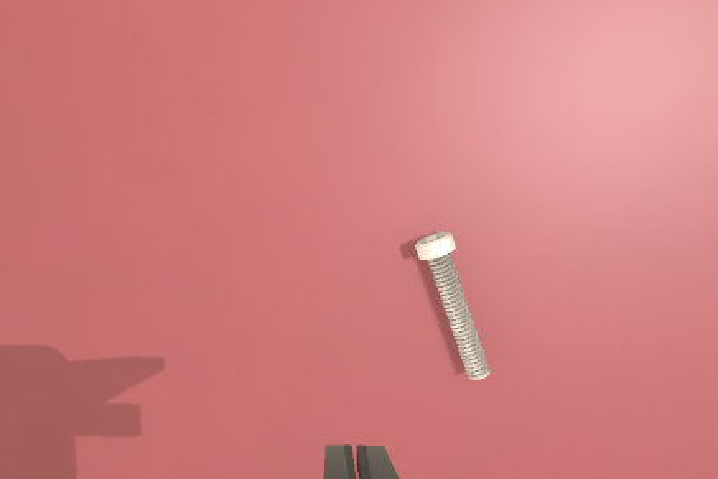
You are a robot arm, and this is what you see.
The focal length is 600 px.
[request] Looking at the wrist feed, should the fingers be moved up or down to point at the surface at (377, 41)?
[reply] up
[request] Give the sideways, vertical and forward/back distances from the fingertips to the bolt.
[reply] 4.9 centimetres right, 0.6 centimetres up, 11.8 centimetres forward
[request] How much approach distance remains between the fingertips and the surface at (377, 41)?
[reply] 12.9 centimetres
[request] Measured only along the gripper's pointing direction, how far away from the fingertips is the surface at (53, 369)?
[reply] 12.9 centimetres
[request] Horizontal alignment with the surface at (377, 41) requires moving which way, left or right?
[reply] right
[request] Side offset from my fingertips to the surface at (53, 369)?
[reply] 12.6 centimetres left
